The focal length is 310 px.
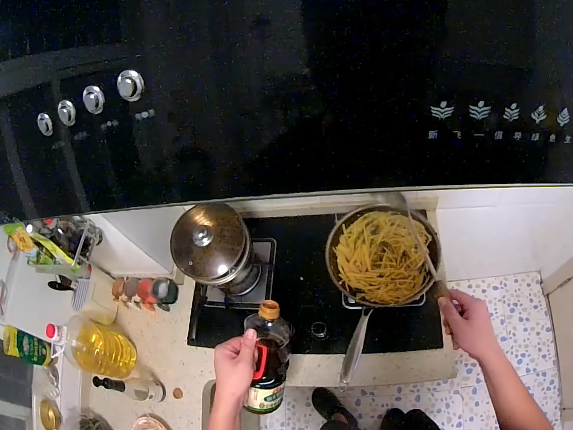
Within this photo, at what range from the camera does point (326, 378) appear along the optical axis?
756 mm

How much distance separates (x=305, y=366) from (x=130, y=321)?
67.5cm

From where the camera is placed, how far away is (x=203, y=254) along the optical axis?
2.772ft

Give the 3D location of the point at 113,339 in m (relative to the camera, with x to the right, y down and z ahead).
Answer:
(-0.580, 0.384, 0.837)

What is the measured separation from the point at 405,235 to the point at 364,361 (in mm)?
366

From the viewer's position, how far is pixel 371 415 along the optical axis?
1273 millimetres

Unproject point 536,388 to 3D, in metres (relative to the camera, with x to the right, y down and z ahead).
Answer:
(1.269, 0.960, 1.065)

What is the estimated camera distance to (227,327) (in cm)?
92.4

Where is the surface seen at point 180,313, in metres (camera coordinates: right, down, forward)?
(-0.373, 0.326, 0.987)

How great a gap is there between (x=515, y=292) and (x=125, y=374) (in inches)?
76.63

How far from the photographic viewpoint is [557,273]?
49.38 inches

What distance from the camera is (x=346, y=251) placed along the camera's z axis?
0.826 metres

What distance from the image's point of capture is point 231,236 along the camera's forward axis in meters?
0.842

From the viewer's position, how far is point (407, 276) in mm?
753

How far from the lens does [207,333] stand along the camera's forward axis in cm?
89.2
